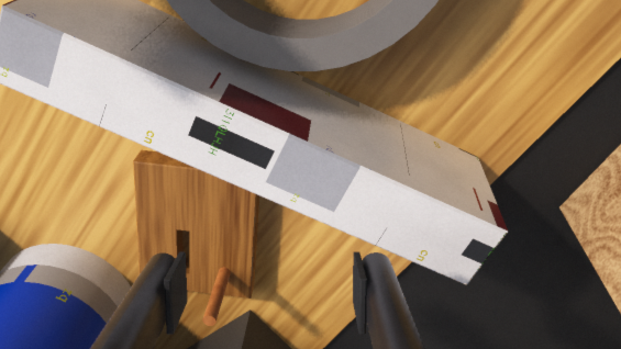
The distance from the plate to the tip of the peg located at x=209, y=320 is 29 millimetres.
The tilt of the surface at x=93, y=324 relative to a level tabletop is 90 degrees.
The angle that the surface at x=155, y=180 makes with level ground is 0 degrees.
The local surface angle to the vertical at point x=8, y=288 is 0 degrees.
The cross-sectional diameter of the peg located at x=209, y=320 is 5 millimetres.
